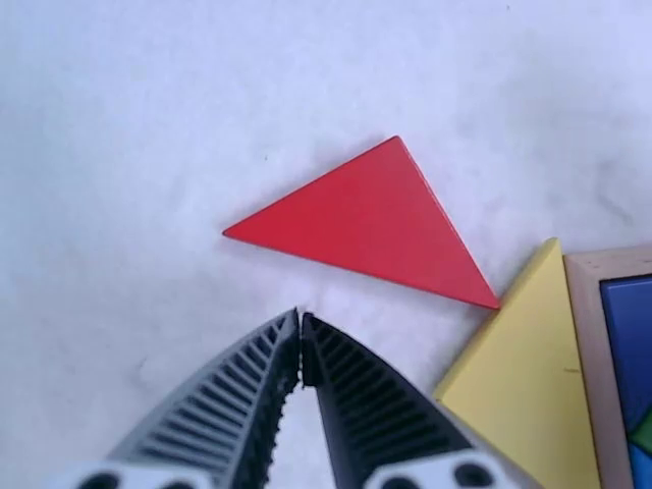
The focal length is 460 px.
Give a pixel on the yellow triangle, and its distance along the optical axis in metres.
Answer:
[520, 378], 0.148 metres

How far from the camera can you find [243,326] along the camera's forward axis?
6.16 inches

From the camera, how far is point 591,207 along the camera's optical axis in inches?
6.48

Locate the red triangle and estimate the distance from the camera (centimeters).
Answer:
[372,225], 15.3 centimeters

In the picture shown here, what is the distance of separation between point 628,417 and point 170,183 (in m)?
0.172

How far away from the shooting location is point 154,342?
155mm

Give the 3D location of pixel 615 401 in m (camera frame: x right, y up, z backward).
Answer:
(0.095, -0.051, -0.152)

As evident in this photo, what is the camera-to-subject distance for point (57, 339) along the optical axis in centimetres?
15.5

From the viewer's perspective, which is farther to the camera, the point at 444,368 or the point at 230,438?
the point at 444,368

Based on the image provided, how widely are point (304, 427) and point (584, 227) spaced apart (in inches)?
4.71

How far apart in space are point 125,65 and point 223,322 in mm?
98

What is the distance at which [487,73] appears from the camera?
0.168m

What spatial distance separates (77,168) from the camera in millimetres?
162

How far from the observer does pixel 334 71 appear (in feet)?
0.548

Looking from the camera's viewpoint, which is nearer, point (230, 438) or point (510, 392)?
point (230, 438)

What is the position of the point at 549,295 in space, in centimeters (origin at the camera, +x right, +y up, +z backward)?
(7.3, -1.6, -15.2)

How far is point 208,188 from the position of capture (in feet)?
0.530

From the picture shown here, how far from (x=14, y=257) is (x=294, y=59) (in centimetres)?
11.9
